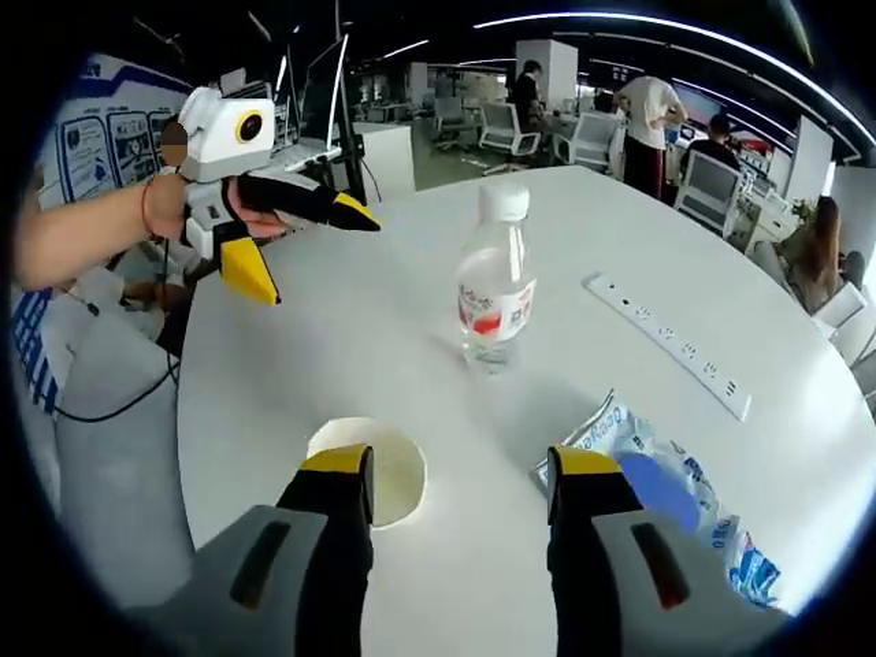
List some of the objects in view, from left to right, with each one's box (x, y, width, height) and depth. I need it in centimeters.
white paper cup: [308, 417, 118, 111], 14.7 cm
office chair: [434, 97, 42, 54], 397.6 cm
clear plastic bottle: [457, 181, 78, 193], 19.2 cm
office chair: [479, 103, 62, 72], 254.5 cm
office chair: [553, 112, 67, 60], 218.1 cm

